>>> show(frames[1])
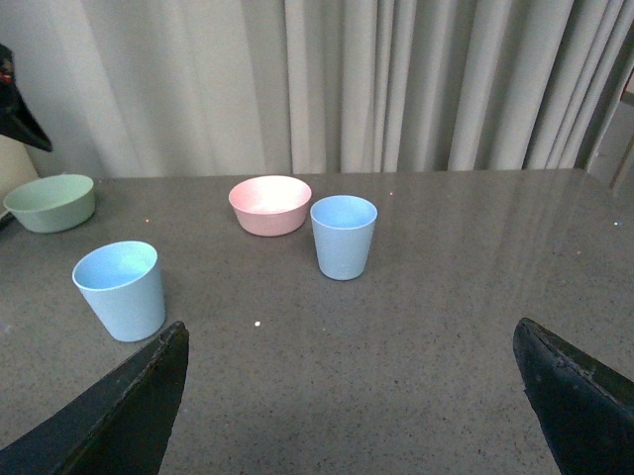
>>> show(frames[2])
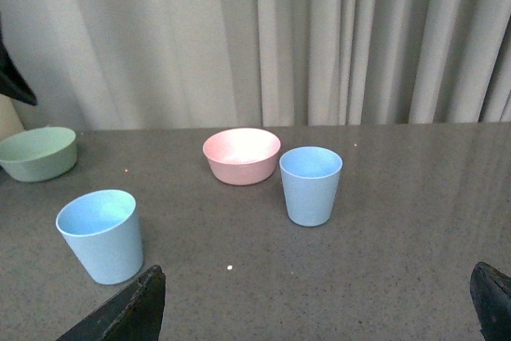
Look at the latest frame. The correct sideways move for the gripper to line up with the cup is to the left.
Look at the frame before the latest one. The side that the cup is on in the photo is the left.
